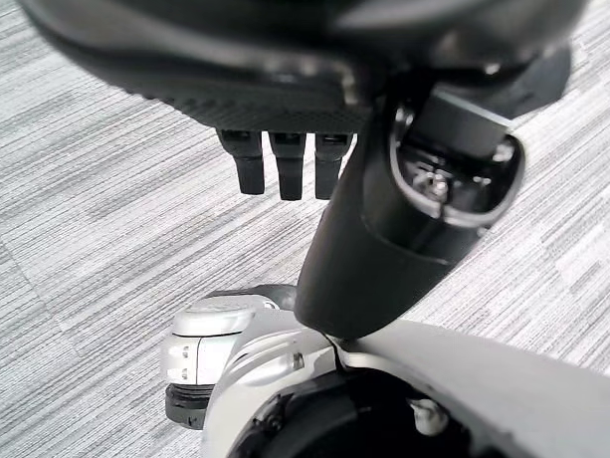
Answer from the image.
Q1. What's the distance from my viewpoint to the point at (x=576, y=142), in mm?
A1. 757 millimetres

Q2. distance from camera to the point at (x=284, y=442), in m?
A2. 0.09 metres

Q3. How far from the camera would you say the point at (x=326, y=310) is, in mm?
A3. 87 millimetres

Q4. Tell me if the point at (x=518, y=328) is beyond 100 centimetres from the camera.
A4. no

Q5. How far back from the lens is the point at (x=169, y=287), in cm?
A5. 55 centimetres

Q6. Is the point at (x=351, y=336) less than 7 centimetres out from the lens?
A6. no

